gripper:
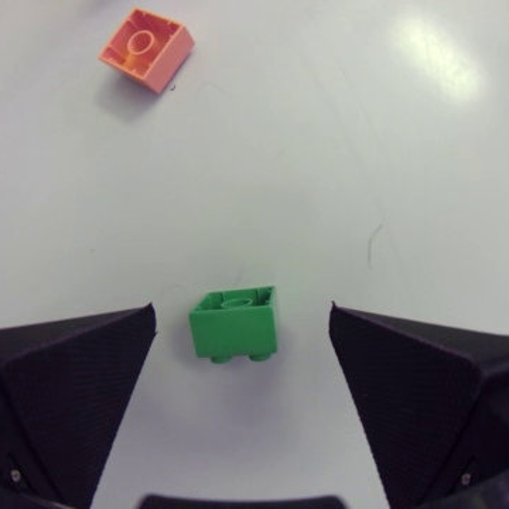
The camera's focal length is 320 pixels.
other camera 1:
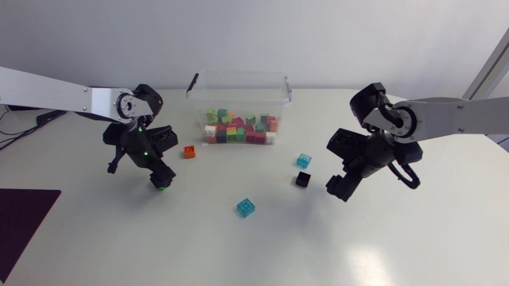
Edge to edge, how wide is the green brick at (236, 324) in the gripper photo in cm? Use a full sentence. The span of the green brick at (236, 324) in the gripper photo from edge to edge is 3.1 centimetres.
